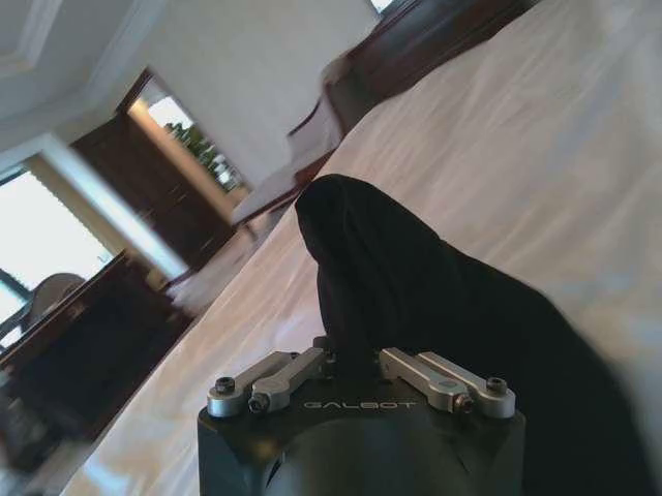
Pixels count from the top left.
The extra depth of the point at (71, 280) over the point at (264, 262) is 2.99 metres.
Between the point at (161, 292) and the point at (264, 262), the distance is 2.79 metres.
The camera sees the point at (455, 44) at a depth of 2.66 metres.
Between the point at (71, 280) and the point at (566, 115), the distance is 4.38 metres.
